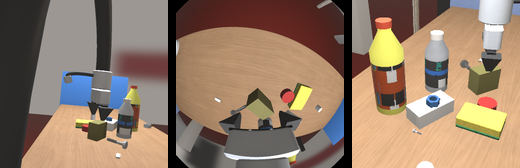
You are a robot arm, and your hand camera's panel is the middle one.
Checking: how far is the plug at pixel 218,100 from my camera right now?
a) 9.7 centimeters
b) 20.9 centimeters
b

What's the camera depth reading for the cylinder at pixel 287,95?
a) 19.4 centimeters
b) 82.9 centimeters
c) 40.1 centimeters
a

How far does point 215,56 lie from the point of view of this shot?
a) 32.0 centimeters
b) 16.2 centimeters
b

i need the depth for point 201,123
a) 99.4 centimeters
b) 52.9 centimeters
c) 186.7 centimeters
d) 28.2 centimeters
d

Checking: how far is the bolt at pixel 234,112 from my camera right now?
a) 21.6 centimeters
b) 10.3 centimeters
a

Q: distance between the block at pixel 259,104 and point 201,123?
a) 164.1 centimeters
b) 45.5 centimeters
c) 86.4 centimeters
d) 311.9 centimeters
b

